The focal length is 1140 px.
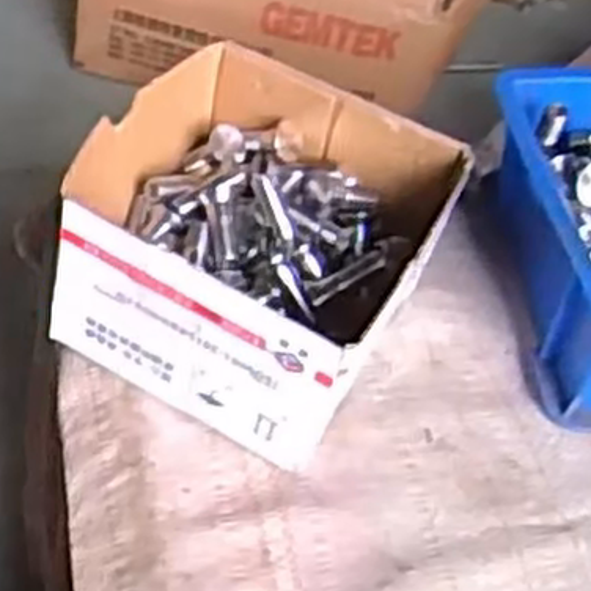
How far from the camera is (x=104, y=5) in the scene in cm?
109.6

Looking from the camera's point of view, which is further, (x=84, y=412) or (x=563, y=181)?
(x=563, y=181)

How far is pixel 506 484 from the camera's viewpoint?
0.498 meters

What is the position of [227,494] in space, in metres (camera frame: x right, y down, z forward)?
(-0.028, 0.081, 0.464)

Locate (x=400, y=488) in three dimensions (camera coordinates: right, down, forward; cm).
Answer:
(4.3, 8.1, 48.6)

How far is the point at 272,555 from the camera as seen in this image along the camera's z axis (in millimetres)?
448

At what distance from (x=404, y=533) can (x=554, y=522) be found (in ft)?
0.217

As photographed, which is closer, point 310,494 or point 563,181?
point 310,494

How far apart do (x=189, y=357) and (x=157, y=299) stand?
1.17 inches

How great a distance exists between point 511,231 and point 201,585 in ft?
0.931

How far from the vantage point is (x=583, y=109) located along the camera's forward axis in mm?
592

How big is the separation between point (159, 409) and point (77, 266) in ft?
0.242

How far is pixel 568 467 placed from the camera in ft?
1.684

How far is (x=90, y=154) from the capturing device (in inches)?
18.84

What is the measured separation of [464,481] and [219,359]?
122mm

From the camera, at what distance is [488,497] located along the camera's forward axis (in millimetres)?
491

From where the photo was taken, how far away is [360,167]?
0.540 m

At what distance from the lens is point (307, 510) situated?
46.7 centimetres

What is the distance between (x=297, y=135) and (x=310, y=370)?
0.507ft

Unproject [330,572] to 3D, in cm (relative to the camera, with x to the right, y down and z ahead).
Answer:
(1.3, 10.9, 45.0)
